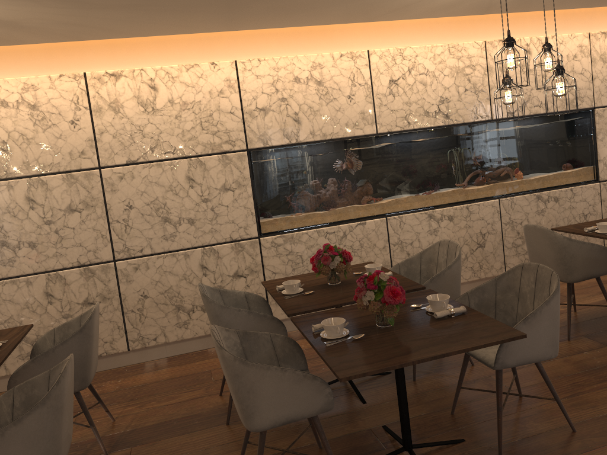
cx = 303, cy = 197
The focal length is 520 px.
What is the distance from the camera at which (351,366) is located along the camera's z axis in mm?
2263

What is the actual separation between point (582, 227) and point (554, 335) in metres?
2.10

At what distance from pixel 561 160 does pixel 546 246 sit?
1899mm

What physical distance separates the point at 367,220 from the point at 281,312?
3.90 feet

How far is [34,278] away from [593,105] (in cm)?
566

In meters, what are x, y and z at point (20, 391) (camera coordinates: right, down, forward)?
(-1.36, 0.94, 2.53)

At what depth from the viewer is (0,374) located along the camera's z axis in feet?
14.0

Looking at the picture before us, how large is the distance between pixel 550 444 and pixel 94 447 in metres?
2.64

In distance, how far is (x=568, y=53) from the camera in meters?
5.44

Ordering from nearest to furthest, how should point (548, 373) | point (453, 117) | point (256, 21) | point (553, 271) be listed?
point (553, 271) < point (548, 373) < point (256, 21) < point (453, 117)

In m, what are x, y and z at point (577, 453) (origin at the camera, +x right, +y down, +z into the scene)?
(1.37, 1.28, 2.62)

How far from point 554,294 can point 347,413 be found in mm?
1442

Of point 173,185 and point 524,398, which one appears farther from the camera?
point 173,185

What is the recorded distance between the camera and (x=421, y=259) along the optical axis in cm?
406

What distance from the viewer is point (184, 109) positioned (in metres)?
4.50

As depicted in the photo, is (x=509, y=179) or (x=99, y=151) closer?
(x=99, y=151)

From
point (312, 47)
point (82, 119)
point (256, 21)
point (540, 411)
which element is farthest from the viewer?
point (312, 47)

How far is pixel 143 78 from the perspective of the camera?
173 inches

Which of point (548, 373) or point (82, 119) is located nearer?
point (548, 373)

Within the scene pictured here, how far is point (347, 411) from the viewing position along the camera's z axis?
3302 millimetres

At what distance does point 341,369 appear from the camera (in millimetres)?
2239

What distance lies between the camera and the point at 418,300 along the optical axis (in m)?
3.04

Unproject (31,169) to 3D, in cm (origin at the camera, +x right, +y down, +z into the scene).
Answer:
(-219, -22, 423)
